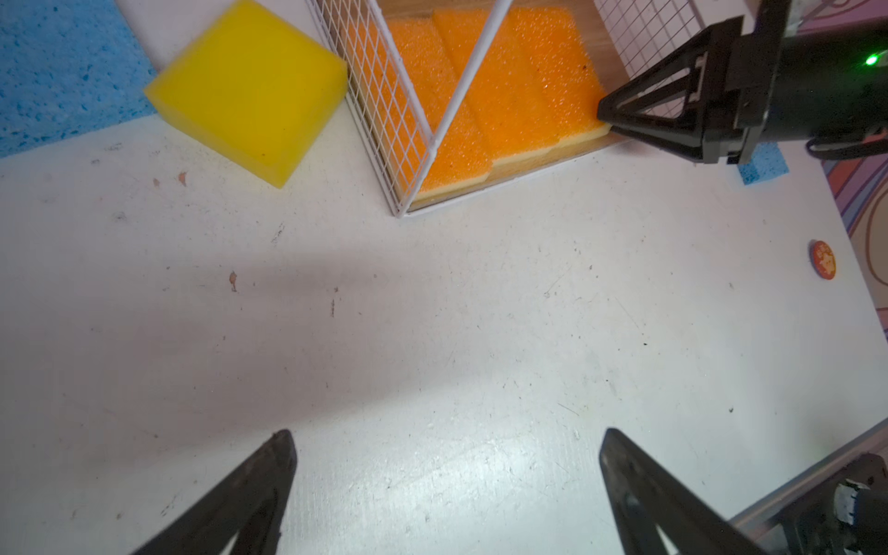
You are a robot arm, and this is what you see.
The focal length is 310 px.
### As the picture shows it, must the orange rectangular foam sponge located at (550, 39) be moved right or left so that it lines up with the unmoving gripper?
left

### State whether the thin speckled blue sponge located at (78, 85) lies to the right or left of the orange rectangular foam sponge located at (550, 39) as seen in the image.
left

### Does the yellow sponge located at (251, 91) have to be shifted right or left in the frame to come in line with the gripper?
right

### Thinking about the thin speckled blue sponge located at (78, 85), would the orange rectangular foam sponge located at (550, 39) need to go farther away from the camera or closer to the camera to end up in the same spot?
closer

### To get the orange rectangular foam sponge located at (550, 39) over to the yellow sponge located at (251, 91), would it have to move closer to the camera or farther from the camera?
closer

